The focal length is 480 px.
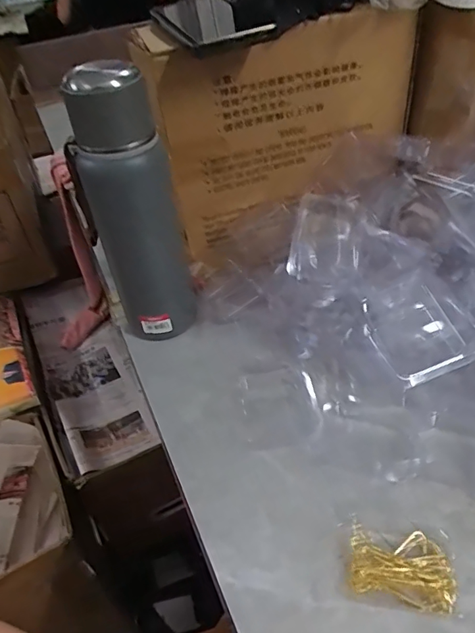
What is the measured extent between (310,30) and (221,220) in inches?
8.38

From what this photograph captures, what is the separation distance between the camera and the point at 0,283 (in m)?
1.090

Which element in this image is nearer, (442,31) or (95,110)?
(95,110)

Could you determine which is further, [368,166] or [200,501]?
[368,166]

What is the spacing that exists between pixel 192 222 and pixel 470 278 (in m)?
0.300

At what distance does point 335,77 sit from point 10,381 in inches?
30.46

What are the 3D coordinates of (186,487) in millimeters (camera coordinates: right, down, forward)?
(-44, 148, 413)

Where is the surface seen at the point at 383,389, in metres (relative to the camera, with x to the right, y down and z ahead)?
(0.141, 0.070, 0.461)

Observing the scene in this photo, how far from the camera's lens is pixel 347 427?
44.3cm

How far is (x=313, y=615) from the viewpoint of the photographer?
334 mm

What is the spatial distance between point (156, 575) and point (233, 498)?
0.744 metres

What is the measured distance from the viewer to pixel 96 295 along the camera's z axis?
1.063 m

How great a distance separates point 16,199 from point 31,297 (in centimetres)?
22.8

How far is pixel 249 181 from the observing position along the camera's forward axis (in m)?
0.551

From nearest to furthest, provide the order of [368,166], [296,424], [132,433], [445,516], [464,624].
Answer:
[464,624] < [445,516] < [296,424] < [368,166] < [132,433]

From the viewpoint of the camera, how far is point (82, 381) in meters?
1.003

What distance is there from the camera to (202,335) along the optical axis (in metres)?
0.547

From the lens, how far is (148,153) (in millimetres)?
418

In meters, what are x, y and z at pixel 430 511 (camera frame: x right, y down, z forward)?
(0.154, 0.155, 0.380)

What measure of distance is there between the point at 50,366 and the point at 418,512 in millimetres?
855

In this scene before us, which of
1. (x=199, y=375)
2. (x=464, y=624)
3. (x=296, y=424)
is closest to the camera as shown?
(x=464, y=624)

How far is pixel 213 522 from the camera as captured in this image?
0.395m

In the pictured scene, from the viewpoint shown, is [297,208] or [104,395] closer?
[297,208]
